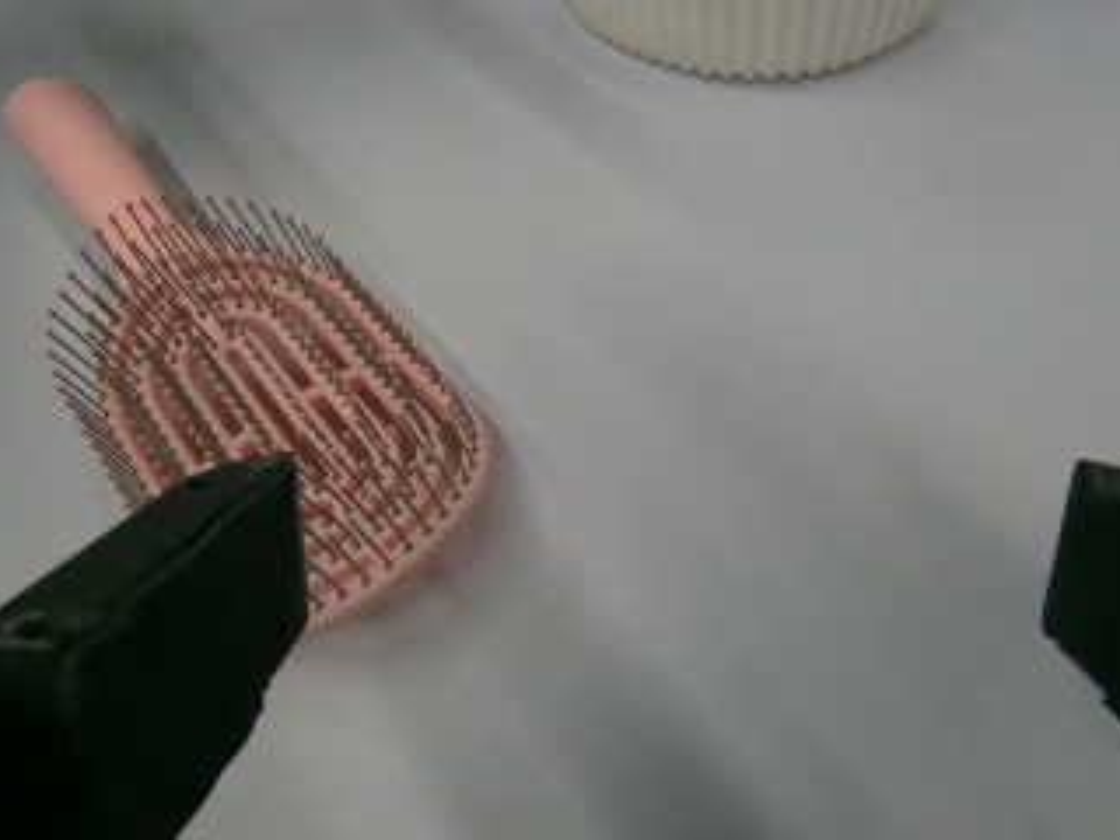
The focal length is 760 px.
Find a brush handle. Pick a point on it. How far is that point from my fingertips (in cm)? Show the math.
Where the fingertips would meet: at (657, 464), depth ≈ 11.2 cm
Brush handle: at (71, 138), depth ≈ 21.9 cm
Forward = object depth − fingertip depth = 21.9 − 11.2 = 10.7 cm
Right of the fingertips ≈ -16.2 cm
Down from the fingertips ≈ -8.8 cm
Distance = √(forward² + right² + down²) = √(10.7² + (-16.2)² + (-8.8)²) = 21.3 cm
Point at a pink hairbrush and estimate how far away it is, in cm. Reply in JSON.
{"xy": [236, 355], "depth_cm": 18.7}
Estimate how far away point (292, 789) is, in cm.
14.1
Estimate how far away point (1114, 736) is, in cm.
13.2
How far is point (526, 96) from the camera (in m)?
0.26
